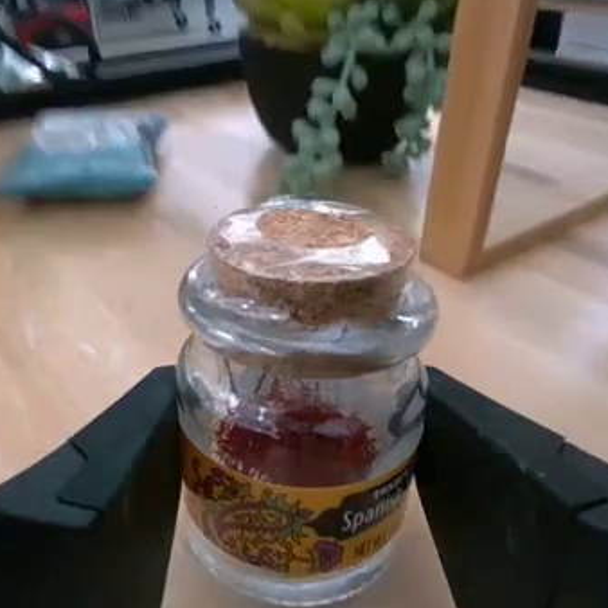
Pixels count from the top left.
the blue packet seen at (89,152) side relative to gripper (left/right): left
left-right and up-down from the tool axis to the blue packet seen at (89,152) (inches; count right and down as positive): (-3.1, -1.0)
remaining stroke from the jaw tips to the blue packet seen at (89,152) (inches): 6.4
